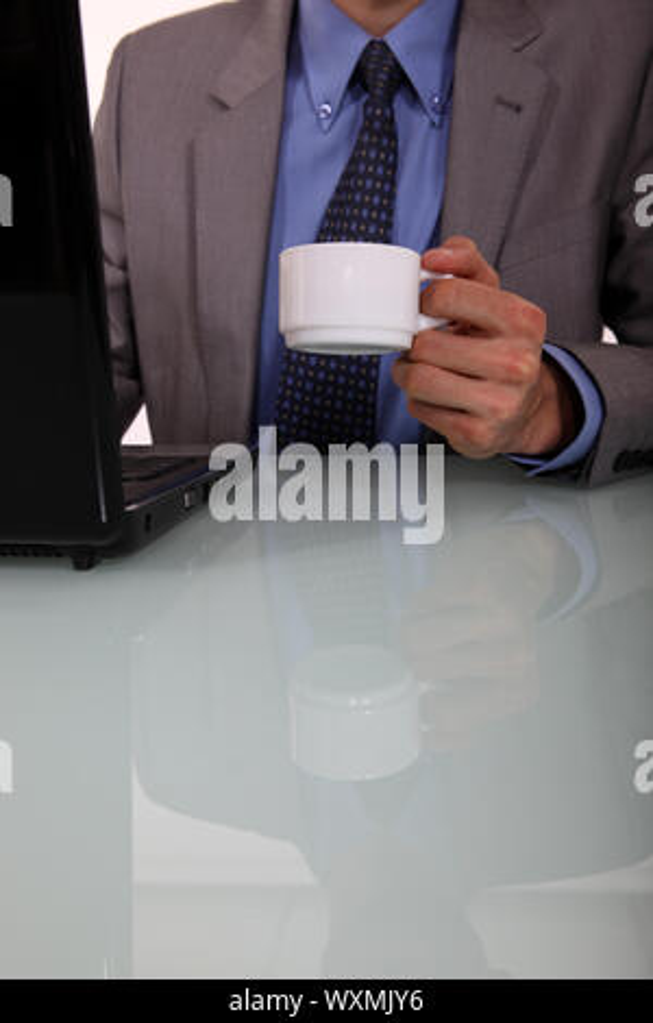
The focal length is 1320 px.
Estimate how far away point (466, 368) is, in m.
0.725
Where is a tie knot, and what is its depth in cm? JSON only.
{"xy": [379, 72], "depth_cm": 98.5}
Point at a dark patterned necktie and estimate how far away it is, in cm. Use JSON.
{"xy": [351, 218], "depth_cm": 97.8}
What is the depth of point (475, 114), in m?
0.960
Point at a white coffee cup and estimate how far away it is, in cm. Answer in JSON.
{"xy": [353, 299], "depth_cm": 65.8}
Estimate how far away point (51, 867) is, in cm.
44.2
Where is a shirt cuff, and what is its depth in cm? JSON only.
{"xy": [588, 425], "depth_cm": 77.1}
